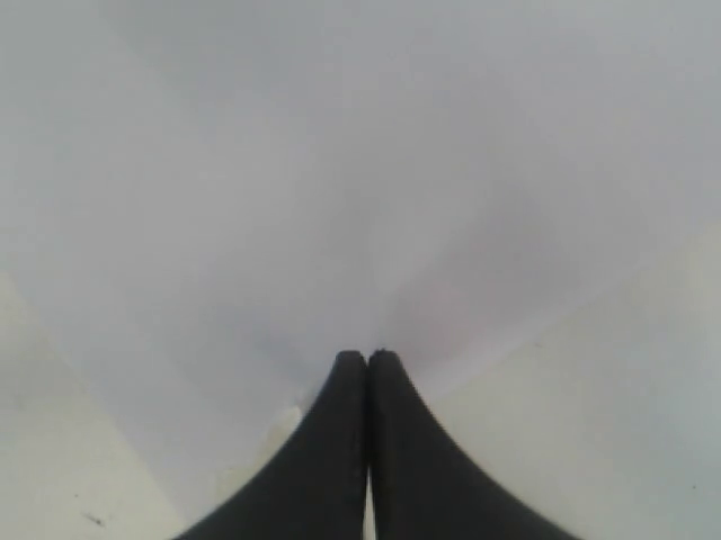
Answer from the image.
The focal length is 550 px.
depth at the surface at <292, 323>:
13 cm
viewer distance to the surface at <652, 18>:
15 cm
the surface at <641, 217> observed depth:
15 cm
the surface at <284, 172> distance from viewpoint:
13 cm
